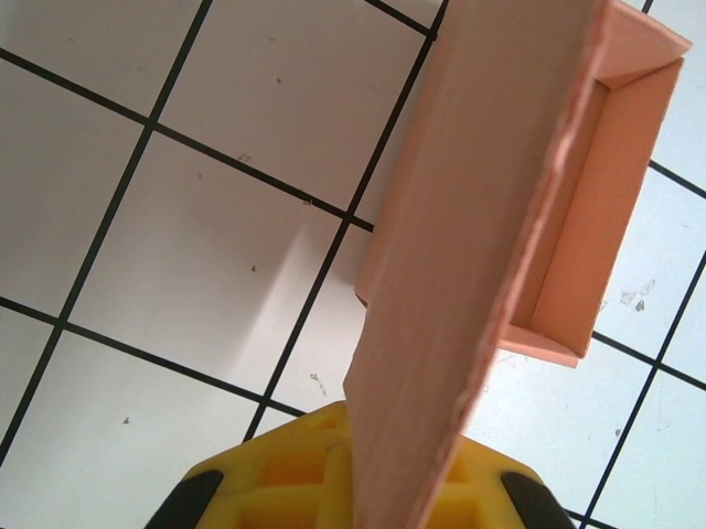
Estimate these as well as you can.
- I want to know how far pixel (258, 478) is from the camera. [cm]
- Approx. 7 centimetres
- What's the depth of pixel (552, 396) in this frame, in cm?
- Approx. 24 centimetres
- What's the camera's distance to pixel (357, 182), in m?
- Approx. 0.21 metres
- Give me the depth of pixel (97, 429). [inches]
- Approx. 8 inches
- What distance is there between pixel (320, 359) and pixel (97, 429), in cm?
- Approx. 11 centimetres
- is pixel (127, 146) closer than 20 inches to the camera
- Yep
